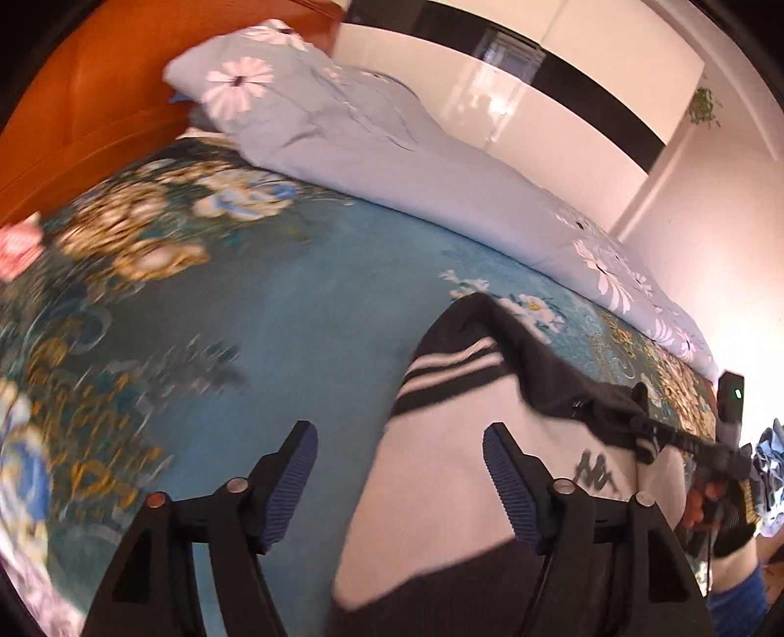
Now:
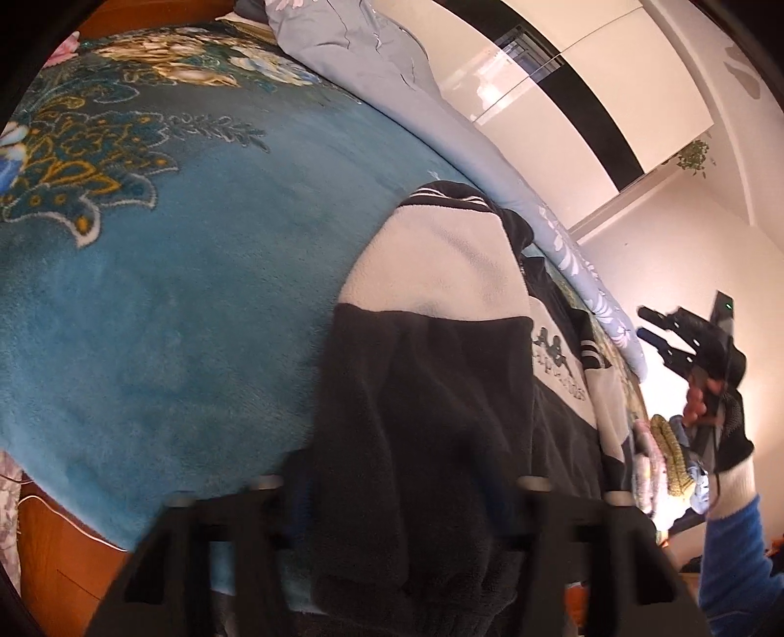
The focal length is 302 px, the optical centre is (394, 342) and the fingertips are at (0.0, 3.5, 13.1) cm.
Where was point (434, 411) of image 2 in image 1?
out of view
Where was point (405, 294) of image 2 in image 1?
[395, 572]
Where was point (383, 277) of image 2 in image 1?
[371, 554]
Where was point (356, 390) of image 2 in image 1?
out of view
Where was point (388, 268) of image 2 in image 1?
[375, 536]
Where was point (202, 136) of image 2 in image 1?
[180, 391]
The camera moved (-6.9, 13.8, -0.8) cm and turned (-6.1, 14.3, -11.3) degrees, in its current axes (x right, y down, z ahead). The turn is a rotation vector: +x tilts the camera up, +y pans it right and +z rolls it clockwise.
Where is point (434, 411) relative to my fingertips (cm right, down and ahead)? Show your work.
In image 1: out of view, so can't triangulate
Depth by eye ≈ 12.7 cm
Right of the camera = (x − centre x) × depth / focal length = (434 − 394) × 12.7 / 302 = 1.7 cm
Down from the camera = (y − centre y) × depth / focal length = (411 − 342) × 12.7 / 302 = 2.9 cm
From the fingertips = (right, down, depth) − fingertips = (1.7, 2.9, 12.7) − (0.0, 3.5, 13.1) = (1.7, -0.6, -0.4) cm
Between the fingers? yes
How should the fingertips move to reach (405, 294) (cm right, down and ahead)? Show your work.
In image 1: (395, 572)
Lens distortion: too large to triangulate
Depth by eye ≈ 16.3 cm
Right of the camera = (x − centre x) × depth / focal length = (405 − 394) × 16.3 / 302 = 0.6 cm
Down from the camera = (y − centre y) × depth / focal length = (294 − 342) × 16.3 / 302 = -2.6 cm
From the fingertips = (right, down, depth) − fingertips = (0.6, -2.6, 16.3) − (0.0, 3.5, 13.1) = (0.6, -6.1, 3.2) cm
Between the fingers? no
